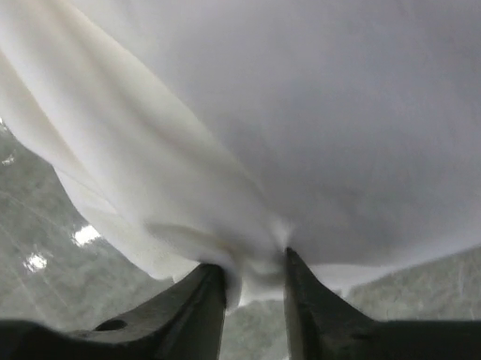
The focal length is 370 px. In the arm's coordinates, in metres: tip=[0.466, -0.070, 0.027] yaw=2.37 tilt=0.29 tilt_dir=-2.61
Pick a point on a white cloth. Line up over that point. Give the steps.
White cloth: pixel (371, 130)
Where the gripper would land: (254, 258)
Offset right in the picture ~ 0.042 m
Offset up in the picture ~ 0.050 m
Picture right, in the arm's axes = (cos(yaw), sin(yaw)) = (cos(2.37), sin(2.37)) = (-0.717, 0.697)
Picture up, in the arm's axes = (-sin(yaw), cos(yaw)) = (-0.697, -0.717)
Move = offset right * picture right + offset up * picture up = 0.042 * (-0.717, 0.697) + 0.050 * (-0.697, -0.717) = (-0.065, -0.007) m
Goal = tip + move = (0.466, -0.070) + (-0.065, -0.007) = (0.401, -0.077) m
Length of the move = sqrt((-0.065)**2 + (-0.007)**2) = 0.065 m
Already lined up (within 0.02 m)? 0.065 >= 0.02, so no
